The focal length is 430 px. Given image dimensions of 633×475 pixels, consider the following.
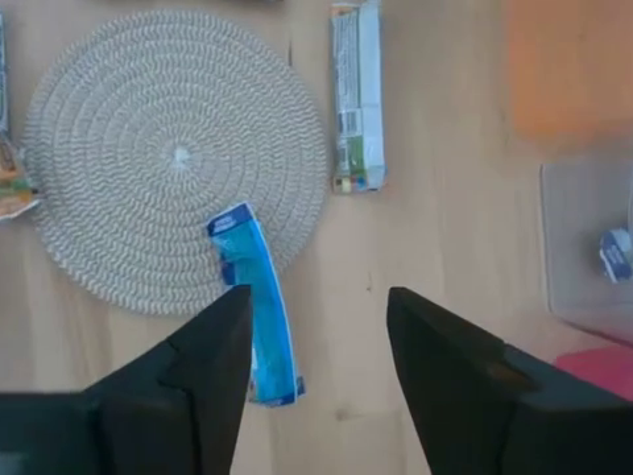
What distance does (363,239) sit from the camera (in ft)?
0.98

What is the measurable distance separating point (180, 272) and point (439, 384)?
0.21 meters

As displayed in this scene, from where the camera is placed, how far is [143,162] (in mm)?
255

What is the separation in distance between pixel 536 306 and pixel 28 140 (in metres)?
0.37

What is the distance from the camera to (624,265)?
0.35 metres

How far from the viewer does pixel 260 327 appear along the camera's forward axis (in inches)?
9.82

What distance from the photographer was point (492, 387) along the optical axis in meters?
0.06

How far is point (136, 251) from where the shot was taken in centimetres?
25.1

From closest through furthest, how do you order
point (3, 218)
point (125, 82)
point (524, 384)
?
1. point (524, 384)
2. point (3, 218)
3. point (125, 82)

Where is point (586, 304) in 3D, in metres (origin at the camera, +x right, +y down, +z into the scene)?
(0.209, 0.052, 0.349)

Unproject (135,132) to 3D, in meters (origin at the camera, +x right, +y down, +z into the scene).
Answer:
(-0.112, -0.064, 0.254)

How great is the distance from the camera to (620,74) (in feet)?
1.19

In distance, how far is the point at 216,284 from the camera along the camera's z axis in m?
0.26

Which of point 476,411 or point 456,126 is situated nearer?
point 476,411

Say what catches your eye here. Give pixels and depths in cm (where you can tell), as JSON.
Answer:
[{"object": "round woven mat", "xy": [177, 157], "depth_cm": 26.0}, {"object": "bright blue bar", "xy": [256, 314]}]

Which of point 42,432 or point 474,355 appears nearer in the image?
point 42,432

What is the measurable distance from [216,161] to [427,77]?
168 mm

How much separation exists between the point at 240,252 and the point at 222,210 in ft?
0.12
